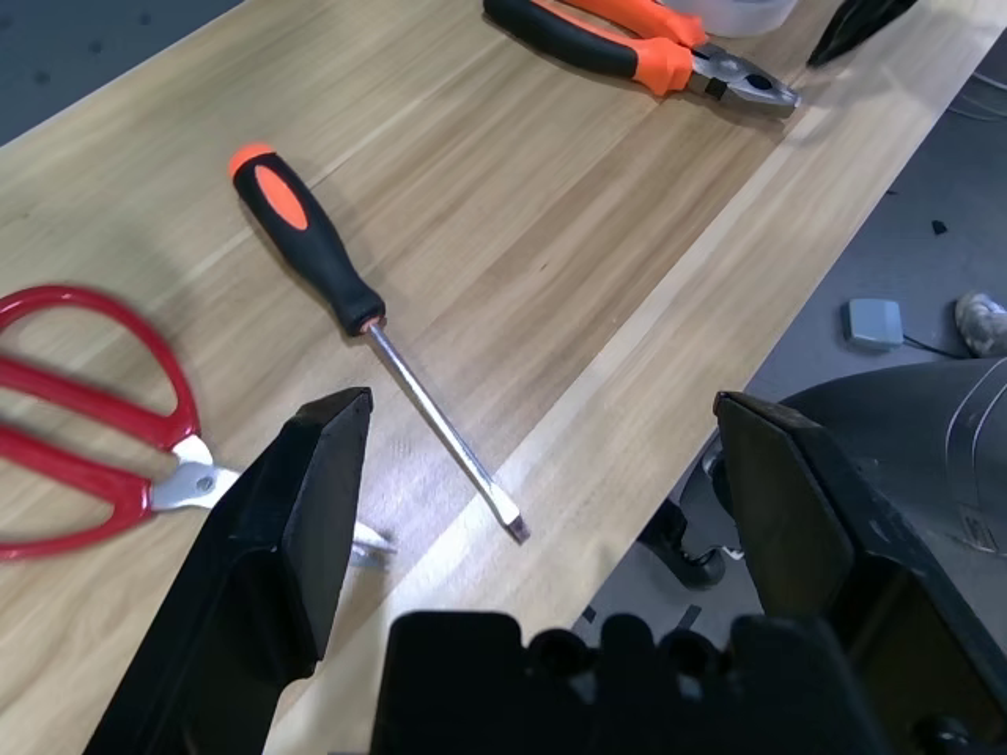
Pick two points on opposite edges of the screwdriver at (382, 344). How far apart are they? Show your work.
Real size: about 17.8 cm
Edges: (242, 147), (522, 541)
Apparent size = sqrt((522 - 242)^2 + (541 - 147)^2) = 483 px
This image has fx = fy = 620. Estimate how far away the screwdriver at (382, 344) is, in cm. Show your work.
Depth = focal length * real size / apparent size = 620 * 17.8 / 483 = 22.8 cm
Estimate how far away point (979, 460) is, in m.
0.31
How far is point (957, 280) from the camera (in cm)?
103.1
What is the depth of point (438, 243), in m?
0.26
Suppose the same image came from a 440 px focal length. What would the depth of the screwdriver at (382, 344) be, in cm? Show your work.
Depth = focal length * real size / apparent size = 440 * 17.8 / 483 = 16.2 cm
